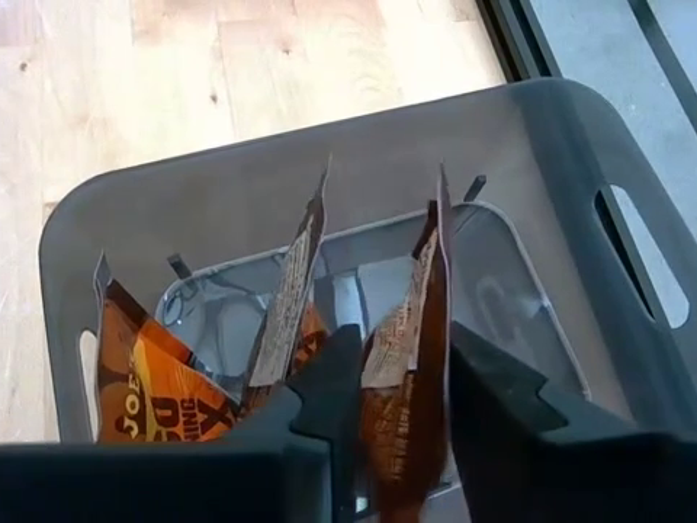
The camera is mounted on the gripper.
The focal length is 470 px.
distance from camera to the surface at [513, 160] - 0.206 m
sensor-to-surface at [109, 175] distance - 0.139 m
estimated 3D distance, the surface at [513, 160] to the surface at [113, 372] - 0.177 m
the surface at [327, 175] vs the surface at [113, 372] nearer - the surface at [113, 372]
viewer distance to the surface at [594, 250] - 0.196 m
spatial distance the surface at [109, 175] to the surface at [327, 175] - 0.071 m
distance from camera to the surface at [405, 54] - 0.274 m
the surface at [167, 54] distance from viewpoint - 0.258 m
